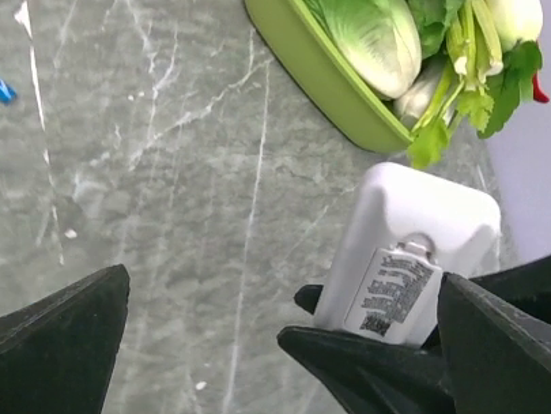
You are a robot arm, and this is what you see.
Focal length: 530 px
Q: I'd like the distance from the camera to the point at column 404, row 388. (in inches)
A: 8.5 inches
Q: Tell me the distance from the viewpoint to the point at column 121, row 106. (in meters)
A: 0.418 meters
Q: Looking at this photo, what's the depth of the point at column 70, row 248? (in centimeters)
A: 36.4 centimeters
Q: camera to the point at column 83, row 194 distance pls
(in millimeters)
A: 381 millimeters
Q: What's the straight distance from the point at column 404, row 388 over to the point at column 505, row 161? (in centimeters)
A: 63.4 centimeters
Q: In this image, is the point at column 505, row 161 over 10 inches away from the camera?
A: yep
